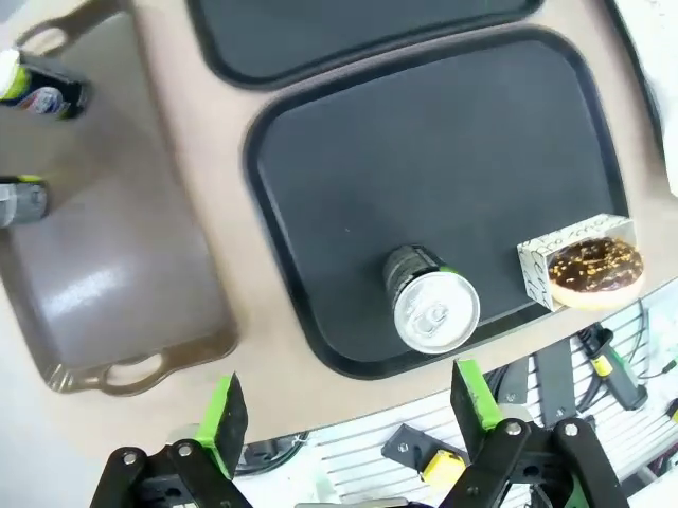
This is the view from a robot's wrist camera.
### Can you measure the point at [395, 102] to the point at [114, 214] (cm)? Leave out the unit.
28.3

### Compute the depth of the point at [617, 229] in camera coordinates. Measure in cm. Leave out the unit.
27.6

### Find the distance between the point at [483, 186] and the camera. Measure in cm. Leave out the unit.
31.8

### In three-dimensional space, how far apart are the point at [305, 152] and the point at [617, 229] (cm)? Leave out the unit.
28.4

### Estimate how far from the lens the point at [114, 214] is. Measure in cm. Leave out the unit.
33.0

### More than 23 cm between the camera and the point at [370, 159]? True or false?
True

